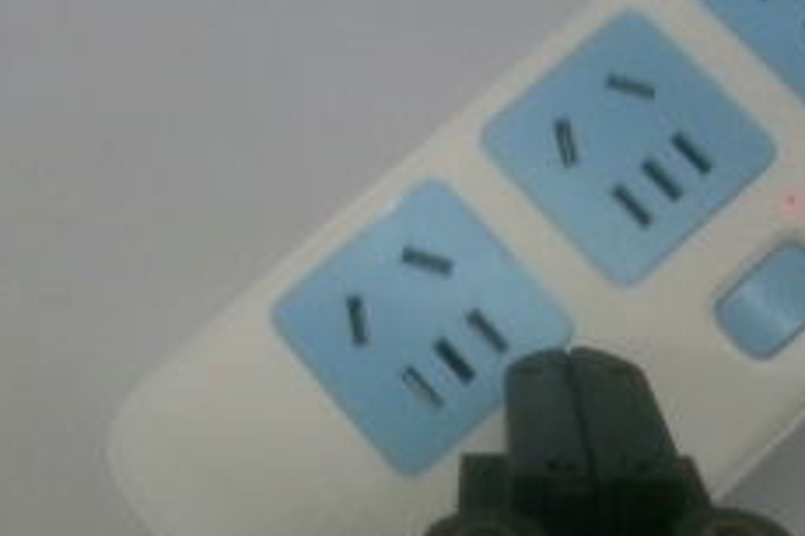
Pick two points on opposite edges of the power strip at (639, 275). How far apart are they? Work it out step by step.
True size ≈ 6.9 cm
Edge pixels: (488, 93), (776, 441)
Size in the image = √((776 - 488)² + (441 - 93)²) = 452 px
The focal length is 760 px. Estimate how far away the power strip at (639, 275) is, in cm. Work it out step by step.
Depth = focal length · true size / size in the image = 760 · 6.9 / 452 = 11.6 cm
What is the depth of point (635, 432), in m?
0.081
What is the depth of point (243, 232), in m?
0.149
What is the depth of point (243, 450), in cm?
11.2
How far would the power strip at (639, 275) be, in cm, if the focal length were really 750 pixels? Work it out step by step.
Depth = focal length · true size / size in the image = 750 · 6.9 / 452 = 11.4 cm
